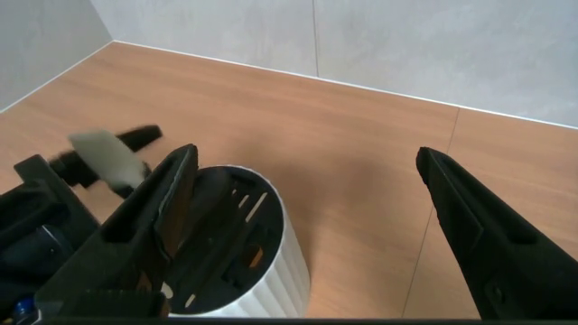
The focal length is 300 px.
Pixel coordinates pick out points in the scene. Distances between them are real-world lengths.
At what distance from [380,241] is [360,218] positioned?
4.8 cm

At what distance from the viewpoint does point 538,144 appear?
53.3 centimetres

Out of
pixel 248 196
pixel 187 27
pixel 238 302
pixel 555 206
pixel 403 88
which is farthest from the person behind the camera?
pixel 187 27

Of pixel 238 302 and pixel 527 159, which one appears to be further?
pixel 527 159

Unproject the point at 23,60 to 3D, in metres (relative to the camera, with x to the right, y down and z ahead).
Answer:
(-0.757, -0.292, 0.837)

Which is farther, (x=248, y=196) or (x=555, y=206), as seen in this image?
(x=555, y=206)

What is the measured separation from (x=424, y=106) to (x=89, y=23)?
1.043 metres

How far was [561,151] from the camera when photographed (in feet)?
1.706

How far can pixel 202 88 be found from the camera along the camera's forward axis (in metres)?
0.807

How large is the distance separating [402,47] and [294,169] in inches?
12.29

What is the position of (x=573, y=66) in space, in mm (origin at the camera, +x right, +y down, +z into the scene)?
(446, -150, 458)

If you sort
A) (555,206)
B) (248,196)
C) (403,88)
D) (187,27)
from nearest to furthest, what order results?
(248,196) < (555,206) < (403,88) < (187,27)

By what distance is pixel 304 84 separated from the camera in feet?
2.368

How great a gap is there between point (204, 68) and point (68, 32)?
1.520 ft

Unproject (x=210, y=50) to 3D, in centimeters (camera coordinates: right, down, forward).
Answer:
(-22.0, -32.1, 84.2)

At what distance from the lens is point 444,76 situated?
56.2 cm

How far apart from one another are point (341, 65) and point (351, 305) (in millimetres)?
489

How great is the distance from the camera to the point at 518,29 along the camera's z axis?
1.490 ft

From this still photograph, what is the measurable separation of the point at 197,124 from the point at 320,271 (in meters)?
0.464

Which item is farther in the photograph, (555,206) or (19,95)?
(19,95)

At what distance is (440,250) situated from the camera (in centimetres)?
43.8

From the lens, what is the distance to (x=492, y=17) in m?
0.459

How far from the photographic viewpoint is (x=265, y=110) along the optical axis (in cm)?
71.0
